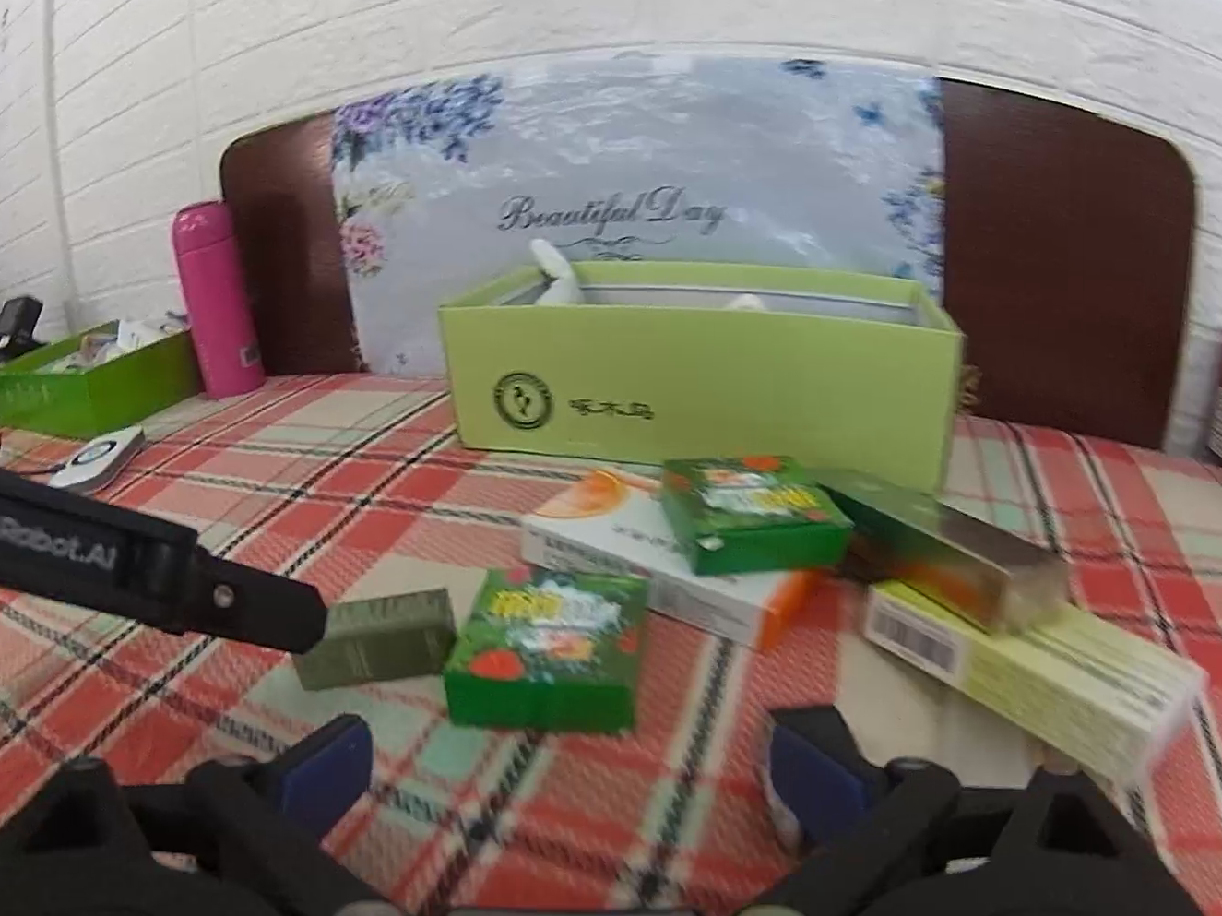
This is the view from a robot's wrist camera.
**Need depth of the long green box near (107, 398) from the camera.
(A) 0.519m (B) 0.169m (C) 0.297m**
(A) 0.519m

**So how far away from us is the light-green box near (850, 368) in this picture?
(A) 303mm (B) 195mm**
(A) 303mm

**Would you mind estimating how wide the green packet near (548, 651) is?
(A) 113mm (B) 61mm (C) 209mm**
(B) 61mm

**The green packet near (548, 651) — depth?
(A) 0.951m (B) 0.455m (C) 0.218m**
(C) 0.218m

